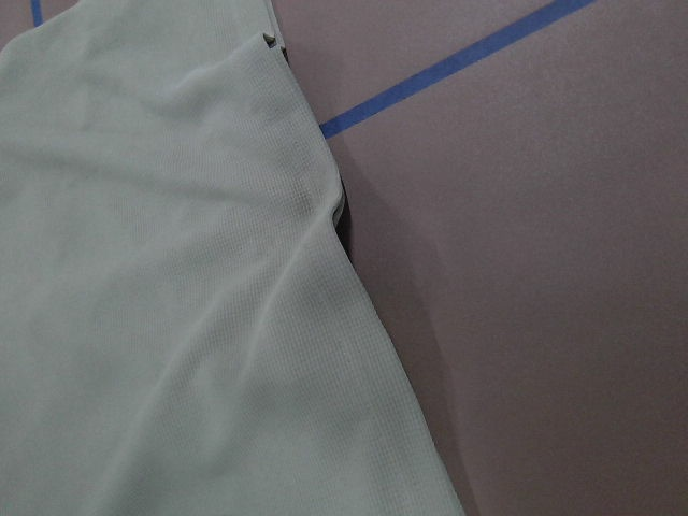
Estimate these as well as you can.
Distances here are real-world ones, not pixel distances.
The direct distance between the point at [210, 357] and the point at [376, 413] works out to 10.4 centimetres.
The image puts the point at [376, 413] at a depth of 24.1 centimetres.
When the point at [407, 323] and the point at [57, 476] are compared by distance to the camera, the closer is the point at [407, 323].
Relative to the camera, the point at [501, 270] sits at a depth of 23.1 centimetres.
